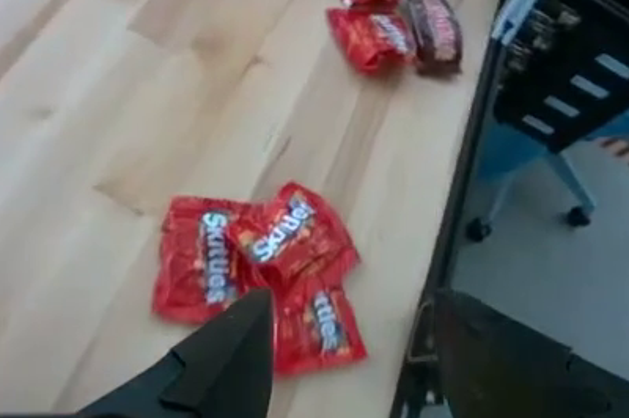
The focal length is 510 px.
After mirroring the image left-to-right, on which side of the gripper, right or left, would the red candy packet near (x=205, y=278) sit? right
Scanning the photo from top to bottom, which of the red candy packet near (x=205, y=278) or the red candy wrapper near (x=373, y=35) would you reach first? the red candy wrapper
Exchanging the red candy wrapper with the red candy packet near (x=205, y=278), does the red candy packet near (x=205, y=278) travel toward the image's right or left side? right
